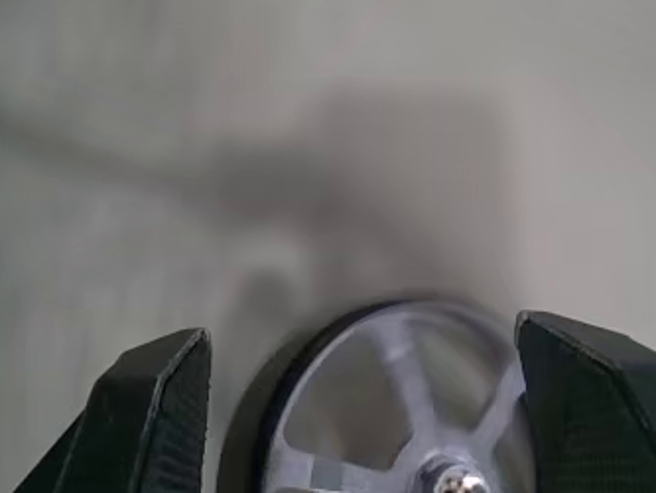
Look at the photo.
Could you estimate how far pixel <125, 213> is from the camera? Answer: about 15.3cm
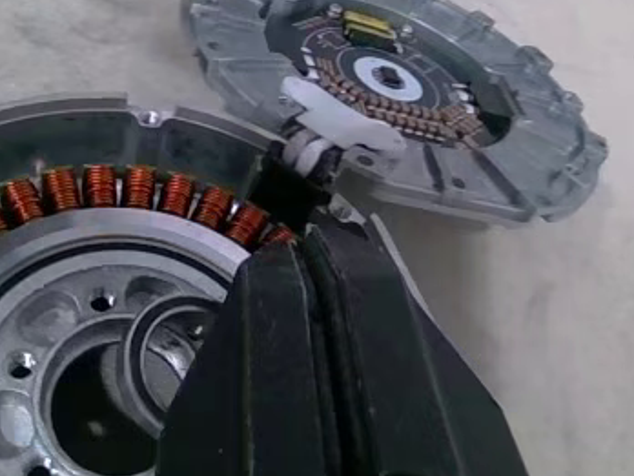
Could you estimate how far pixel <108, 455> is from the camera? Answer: about 9.3cm
